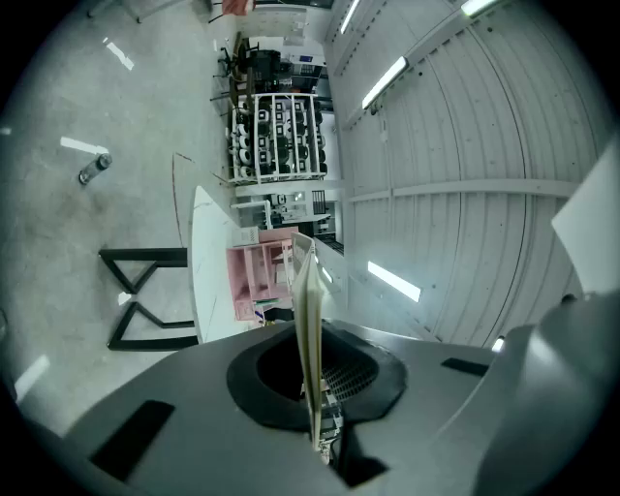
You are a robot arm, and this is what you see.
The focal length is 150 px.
the spot at (382, 201) compared to the spot at (264, 233), nearer	the spot at (264, 233)
distance the spot at (405, 207) to the spot at (264, 233)	2.3 m
lens-to-spot at (289, 191) distance	3.3 m
lens-to-spot at (252, 193) distance	3.1 m
point-to-point distance the spot at (373, 188)–the spot at (303, 224)	2.9 m
camera range to the spot at (405, 207)	2.1 m
depth at the spot at (303, 224)	5.2 m
